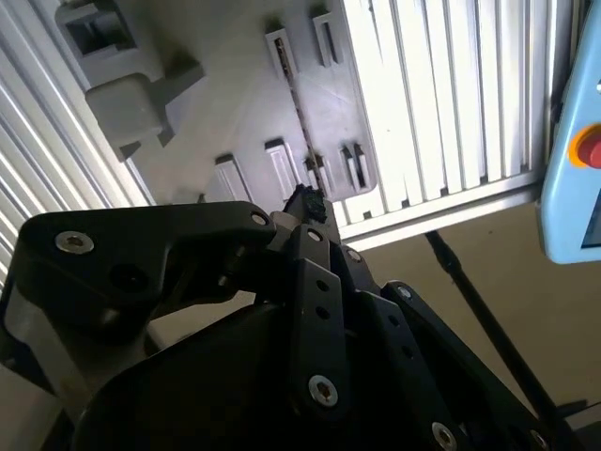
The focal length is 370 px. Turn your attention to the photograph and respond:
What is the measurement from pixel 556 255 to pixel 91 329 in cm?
41.7

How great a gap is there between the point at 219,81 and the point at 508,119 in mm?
259

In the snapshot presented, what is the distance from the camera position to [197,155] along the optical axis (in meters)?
0.330

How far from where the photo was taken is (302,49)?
0.292 meters

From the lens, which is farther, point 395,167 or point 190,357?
point 395,167

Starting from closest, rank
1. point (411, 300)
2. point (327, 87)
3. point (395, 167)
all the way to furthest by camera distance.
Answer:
point (411, 300), point (327, 87), point (395, 167)

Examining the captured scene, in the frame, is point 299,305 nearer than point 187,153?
Yes

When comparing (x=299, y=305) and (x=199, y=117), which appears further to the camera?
(x=199, y=117)

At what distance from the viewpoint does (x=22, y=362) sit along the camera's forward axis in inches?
2.93

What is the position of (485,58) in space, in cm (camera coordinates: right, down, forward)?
(15.6, -14.0, 31.0)

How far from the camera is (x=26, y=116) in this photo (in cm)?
31.2

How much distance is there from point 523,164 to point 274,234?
348mm

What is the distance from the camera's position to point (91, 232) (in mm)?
74

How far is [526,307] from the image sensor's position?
4.754 feet

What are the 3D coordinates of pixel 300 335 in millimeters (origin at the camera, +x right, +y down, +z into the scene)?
(0, 22, 73)

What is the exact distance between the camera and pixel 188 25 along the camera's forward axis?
28.1 cm

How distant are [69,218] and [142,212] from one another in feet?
0.052

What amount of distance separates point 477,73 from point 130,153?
11.84 inches

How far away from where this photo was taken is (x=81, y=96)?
0.307m

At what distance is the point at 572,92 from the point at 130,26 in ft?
1.145

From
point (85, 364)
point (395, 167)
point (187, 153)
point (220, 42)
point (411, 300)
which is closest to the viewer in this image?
point (85, 364)

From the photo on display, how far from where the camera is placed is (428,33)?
29.8cm

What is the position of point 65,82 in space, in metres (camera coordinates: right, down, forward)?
(-0.192, -0.117, 0.301)
